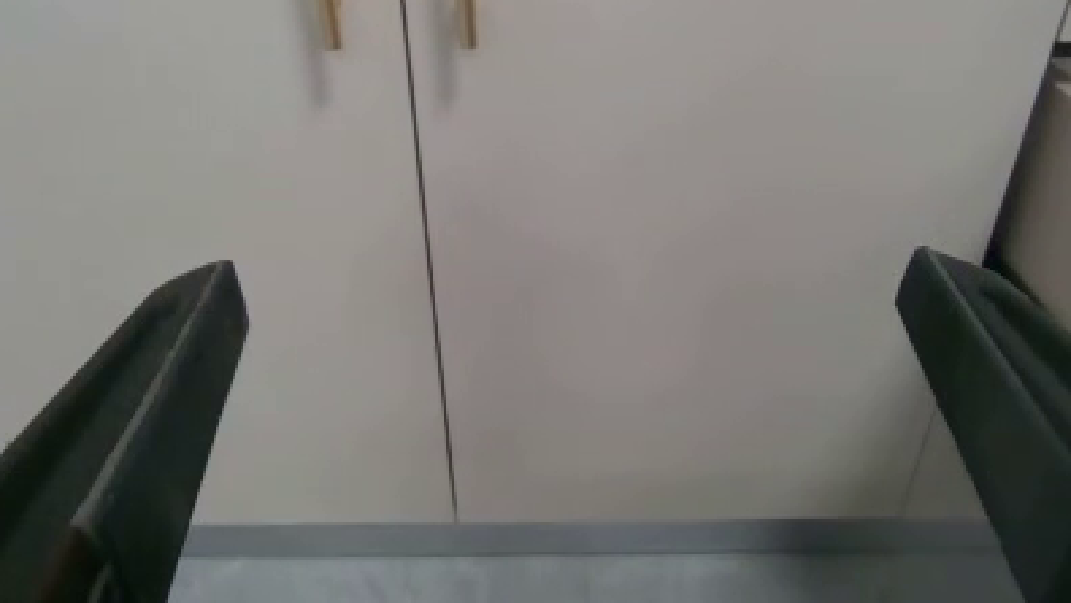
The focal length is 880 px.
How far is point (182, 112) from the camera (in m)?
0.592
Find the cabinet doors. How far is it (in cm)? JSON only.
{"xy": [701, 150], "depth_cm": 61.3}
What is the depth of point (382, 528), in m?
0.938
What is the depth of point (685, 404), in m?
0.760
